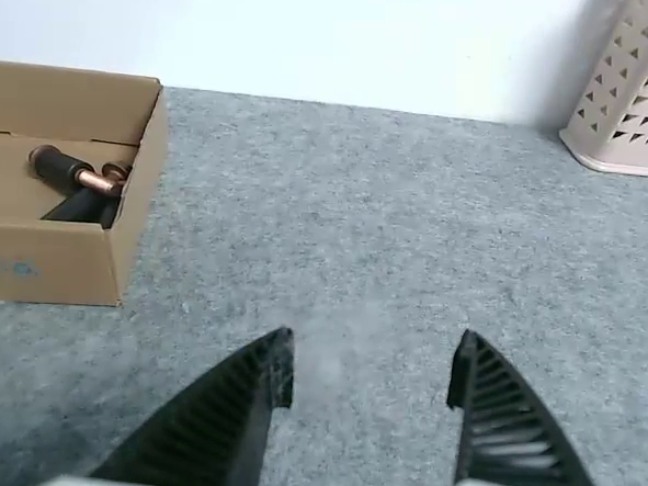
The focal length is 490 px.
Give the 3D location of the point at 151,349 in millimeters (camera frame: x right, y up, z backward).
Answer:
(-81, -50, -232)

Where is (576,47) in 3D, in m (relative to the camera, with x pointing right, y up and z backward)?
(0.223, 0.173, -0.439)

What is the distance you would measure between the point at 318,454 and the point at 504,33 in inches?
15.01

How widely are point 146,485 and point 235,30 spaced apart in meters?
0.40

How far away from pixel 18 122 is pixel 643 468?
407 mm

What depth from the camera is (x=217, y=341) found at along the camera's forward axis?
0.24 meters

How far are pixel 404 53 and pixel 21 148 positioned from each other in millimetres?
305

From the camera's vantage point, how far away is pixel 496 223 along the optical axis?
354 mm

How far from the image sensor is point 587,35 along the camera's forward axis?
0.43 metres

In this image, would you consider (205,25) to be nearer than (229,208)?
No

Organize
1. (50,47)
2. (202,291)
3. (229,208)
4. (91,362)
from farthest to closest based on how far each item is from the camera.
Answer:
(50,47) → (229,208) → (202,291) → (91,362)

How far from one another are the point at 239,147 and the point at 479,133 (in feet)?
0.74

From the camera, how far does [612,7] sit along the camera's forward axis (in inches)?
16.39

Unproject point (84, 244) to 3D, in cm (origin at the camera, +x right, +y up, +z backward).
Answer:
(-10.9, -0.1, -22.8)

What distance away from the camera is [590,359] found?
270 millimetres

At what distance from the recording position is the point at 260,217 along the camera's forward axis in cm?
31.8

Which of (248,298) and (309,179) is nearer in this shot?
(248,298)

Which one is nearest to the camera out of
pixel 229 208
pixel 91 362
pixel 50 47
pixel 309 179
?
pixel 91 362

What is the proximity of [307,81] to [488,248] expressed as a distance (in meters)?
0.22

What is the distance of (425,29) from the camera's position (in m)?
0.42

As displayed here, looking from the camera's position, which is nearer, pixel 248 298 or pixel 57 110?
pixel 248 298

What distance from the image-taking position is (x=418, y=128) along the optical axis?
0.45m

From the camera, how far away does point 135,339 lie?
236mm
